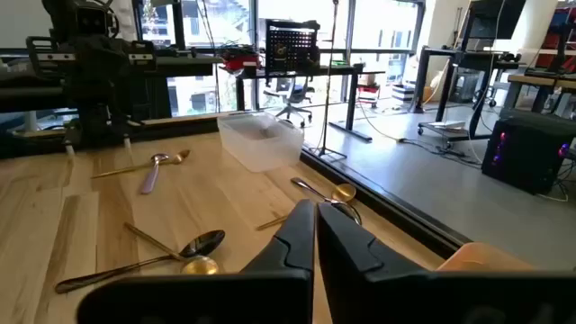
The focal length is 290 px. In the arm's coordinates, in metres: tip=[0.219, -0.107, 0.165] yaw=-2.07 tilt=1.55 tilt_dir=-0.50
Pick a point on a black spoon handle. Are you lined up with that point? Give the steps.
Black spoon handle: pixel (73, 283)
Going straight down, the gripper lands: below the picture
Error right in the picture ≈ -0.230 m
Error up in the picture ≈ 0.134 m
Picture right, in the arm's axes = (cos(yaw), sin(yaw)) = (cos(-2.07), sin(-2.07)) = (-0.479, -0.878)
Picture up, in the arm's axes = (-sin(yaw), cos(yaw)) = (0.878, -0.479)
Move = error right × picture right + error up × picture up = -0.230 × (-0.479, -0.878) + 0.134 × (0.878, -0.479) = (0.228, 0.138) m
Goal = tip + move = (0.219, -0.107) + (0.228, 0.138) = (0.447, 0.031) m
Length of the move = √(0.228² + 0.138²) = 0.267 m
Lined up (within 0.02 m)? 0.267 ≥ 0.02, so no
